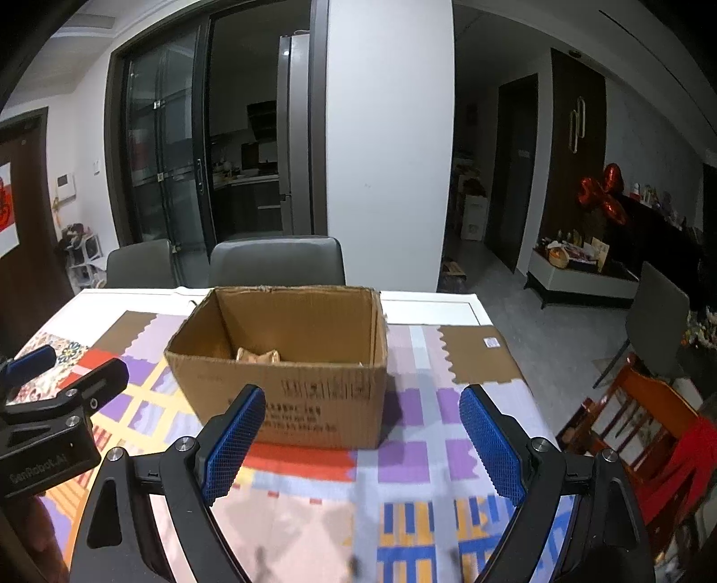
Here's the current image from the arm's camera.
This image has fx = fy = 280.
Between the point at (399,213) and the point at (420,535), the one lying at greater depth is the point at (399,213).
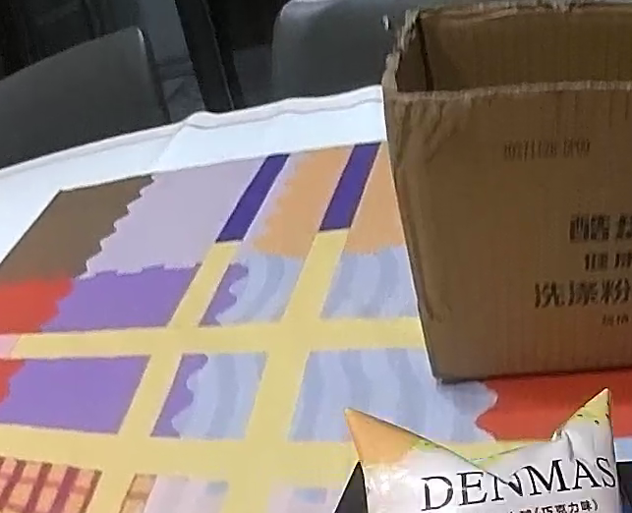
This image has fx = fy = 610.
Between the point at (193,97) and the point at (160,313), the one lying at greater depth is the point at (193,97).
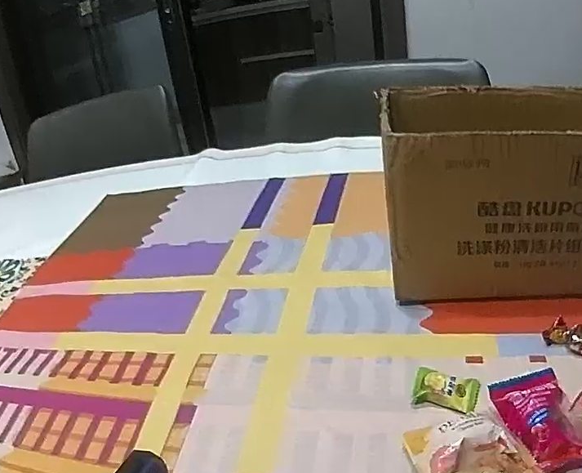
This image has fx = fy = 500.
Between the point at (90,80) and the point at (570,46), the one lying at greater depth is the point at (90,80).
